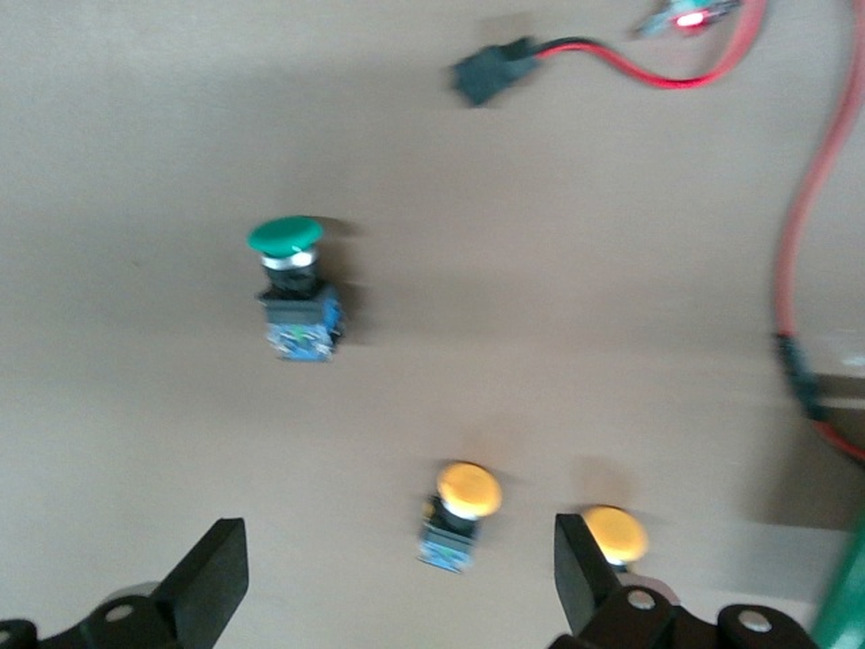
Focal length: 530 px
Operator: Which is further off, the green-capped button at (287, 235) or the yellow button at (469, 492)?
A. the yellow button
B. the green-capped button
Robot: A. the yellow button
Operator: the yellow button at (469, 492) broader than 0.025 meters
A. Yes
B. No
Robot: A. Yes
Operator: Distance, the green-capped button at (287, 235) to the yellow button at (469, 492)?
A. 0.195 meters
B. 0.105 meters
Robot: A. 0.195 meters
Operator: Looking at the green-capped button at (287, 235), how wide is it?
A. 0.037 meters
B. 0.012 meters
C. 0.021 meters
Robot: A. 0.037 meters
